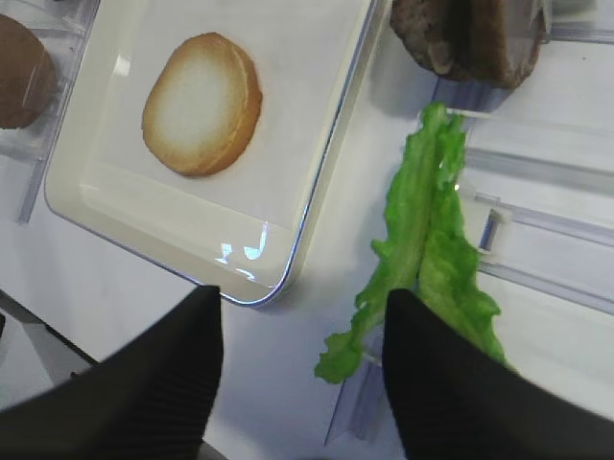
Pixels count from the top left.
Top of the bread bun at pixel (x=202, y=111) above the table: 0.8 in
